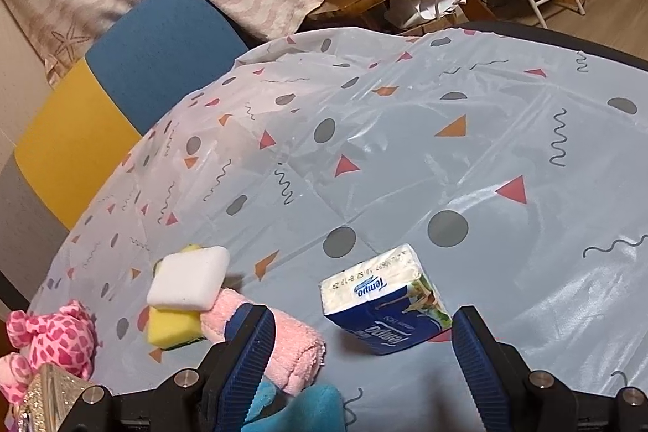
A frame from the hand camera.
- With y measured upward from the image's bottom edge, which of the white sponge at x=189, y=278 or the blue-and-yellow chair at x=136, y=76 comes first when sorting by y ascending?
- The white sponge
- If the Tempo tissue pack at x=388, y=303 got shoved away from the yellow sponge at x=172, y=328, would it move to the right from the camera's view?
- Yes
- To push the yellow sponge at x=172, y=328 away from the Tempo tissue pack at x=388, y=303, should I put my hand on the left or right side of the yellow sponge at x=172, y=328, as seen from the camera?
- Right
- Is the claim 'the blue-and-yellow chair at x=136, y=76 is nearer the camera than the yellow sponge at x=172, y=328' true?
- No
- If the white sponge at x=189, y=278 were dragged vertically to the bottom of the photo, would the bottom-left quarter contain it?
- Yes
